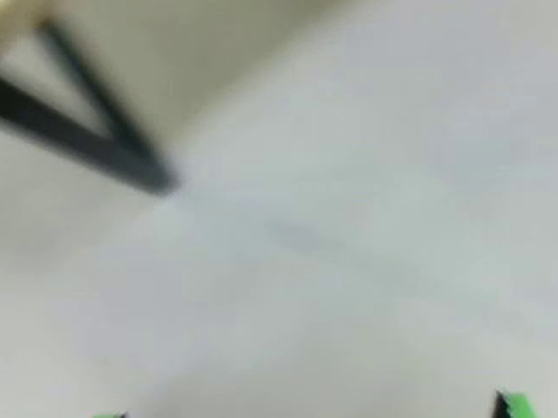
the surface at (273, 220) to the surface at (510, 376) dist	12.5 cm
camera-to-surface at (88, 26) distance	28.2 cm
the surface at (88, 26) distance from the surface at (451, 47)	17.1 cm
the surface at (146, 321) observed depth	26.4 cm
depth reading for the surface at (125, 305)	26.5 cm
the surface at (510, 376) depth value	25.2 cm
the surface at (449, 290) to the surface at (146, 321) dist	13.2 cm
